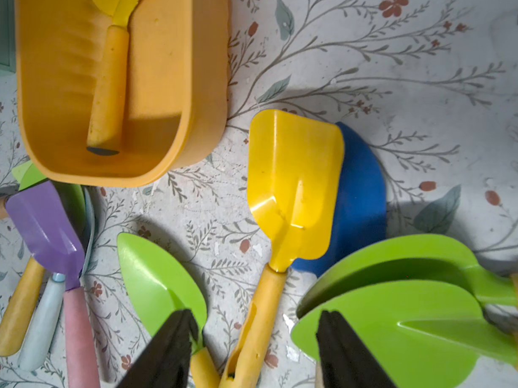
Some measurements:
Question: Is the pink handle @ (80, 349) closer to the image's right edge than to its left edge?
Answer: no

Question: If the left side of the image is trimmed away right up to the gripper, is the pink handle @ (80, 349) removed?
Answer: yes

